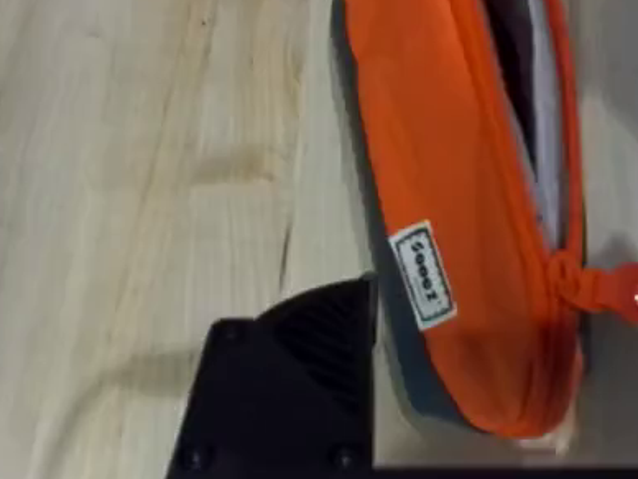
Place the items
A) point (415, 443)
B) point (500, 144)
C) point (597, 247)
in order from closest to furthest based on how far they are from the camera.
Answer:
1. point (500, 144)
2. point (415, 443)
3. point (597, 247)

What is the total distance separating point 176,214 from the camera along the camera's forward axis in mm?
278

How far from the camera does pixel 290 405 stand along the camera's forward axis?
5.40 inches

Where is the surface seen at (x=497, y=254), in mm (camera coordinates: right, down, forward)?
(53, 4, 174)

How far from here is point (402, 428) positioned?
24.1 centimetres

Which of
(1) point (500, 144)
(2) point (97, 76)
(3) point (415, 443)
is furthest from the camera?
(2) point (97, 76)

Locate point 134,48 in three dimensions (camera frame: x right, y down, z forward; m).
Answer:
(-0.089, -0.093, 0.308)

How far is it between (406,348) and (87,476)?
13.6cm

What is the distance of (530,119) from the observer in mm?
182

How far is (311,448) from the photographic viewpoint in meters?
0.125

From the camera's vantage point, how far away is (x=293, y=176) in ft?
0.919

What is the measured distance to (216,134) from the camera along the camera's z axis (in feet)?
0.950

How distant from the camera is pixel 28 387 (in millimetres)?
257

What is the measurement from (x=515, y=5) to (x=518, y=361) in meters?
0.119

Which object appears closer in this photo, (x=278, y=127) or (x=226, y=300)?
(x=226, y=300)

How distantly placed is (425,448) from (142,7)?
252 millimetres

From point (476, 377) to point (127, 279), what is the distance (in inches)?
6.16

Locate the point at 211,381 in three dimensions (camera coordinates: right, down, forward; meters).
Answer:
(-0.026, 0.034, 0.148)

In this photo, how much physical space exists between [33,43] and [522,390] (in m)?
0.279

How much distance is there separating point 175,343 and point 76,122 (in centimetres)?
11.7

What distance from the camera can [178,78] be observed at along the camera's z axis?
0.301 metres

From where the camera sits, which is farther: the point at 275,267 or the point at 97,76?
the point at 97,76
